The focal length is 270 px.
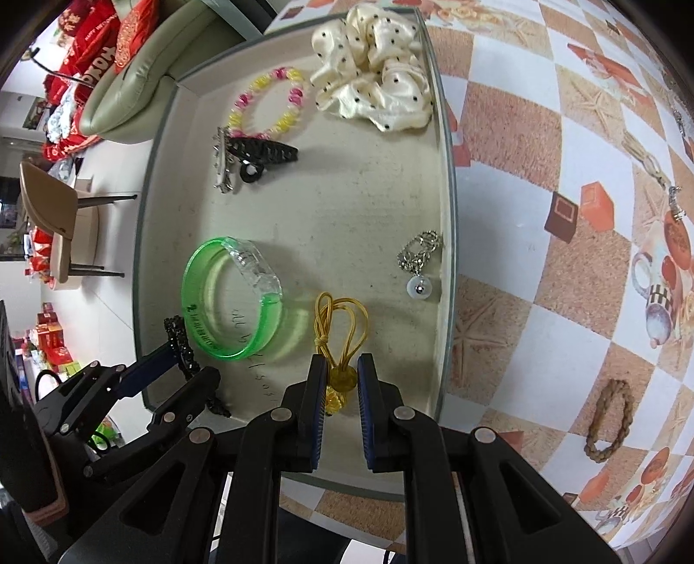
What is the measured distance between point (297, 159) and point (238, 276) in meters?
0.082

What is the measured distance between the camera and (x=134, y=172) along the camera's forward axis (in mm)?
1110

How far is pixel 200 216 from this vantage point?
0.174 metres

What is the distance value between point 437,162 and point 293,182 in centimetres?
8.3

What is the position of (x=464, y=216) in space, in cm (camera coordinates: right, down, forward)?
(6.5, -4.2, 12.5)

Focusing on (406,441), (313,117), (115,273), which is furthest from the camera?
(115,273)

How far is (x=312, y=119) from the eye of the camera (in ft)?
0.470

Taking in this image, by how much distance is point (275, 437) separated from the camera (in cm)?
6.7

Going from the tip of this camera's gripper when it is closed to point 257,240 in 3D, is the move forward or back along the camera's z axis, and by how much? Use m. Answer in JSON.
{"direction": "forward", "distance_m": 0.028}

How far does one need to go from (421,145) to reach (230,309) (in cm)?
15.4

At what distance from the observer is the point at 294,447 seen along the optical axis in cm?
6.7

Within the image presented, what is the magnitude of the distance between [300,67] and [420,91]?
0.105 meters

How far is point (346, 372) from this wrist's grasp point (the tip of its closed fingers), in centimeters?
0.4

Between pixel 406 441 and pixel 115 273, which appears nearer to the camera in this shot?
pixel 406 441

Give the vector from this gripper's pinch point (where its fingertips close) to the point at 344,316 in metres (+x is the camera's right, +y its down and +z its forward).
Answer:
(0.001, -0.026, 0.014)

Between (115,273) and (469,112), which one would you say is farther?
(115,273)

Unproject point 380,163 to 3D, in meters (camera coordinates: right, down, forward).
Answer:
(0.022, -0.073, 0.133)

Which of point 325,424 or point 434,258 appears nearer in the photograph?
point 434,258

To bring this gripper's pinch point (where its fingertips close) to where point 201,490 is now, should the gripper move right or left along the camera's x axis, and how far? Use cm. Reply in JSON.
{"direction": "left", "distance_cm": 3.6}

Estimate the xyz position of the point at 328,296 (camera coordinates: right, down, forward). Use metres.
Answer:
(-0.006, 0.000, 0.141)

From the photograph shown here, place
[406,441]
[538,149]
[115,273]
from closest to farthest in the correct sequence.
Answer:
[406,441]
[538,149]
[115,273]

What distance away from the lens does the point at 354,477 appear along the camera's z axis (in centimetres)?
12.4

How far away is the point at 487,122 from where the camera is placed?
11.5cm

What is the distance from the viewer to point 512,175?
11.4cm

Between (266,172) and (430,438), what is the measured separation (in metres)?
0.165

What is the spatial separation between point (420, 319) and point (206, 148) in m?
0.203

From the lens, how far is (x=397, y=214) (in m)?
0.132
